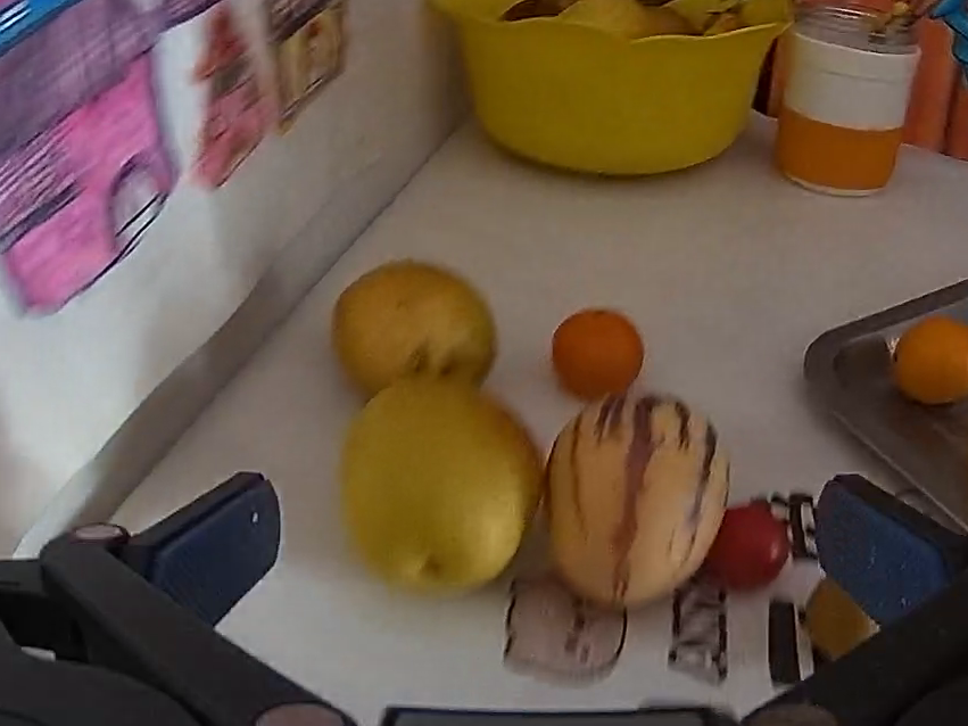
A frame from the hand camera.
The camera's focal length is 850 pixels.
[request] Reading the photo as a north-up map, which of the orange-banded cup or the red fruit located at (745, 559) would you reach first when walking in from its southern edge?
[reply] the red fruit
[request] If the striped melon and the orange-banded cup were both pushed leftward across the camera's view, which of the orange-banded cup or the striped melon would be in the lead?
[reply] the striped melon
[request] A caption banner slides in from one edge of the photo. From which edge, bottom or top, must it come to cover the red fruit located at (745, 559) before the orange-banded cup?
[reply] bottom
[request] A shout from the camera bounces off each object. Which of the red fruit located at (745, 559) or the orange-banded cup sends its echo back slower?
[reply] the orange-banded cup
[request] Starting from the centre of the picture, which direction leads toward the orange-banded cup, left or right?
[reply] right
[request] With a depth crop keeping only points closer than some threshold, which of the orange-banded cup or the red fruit located at (745, 559) could be kept while the other is removed?
[reply] the red fruit
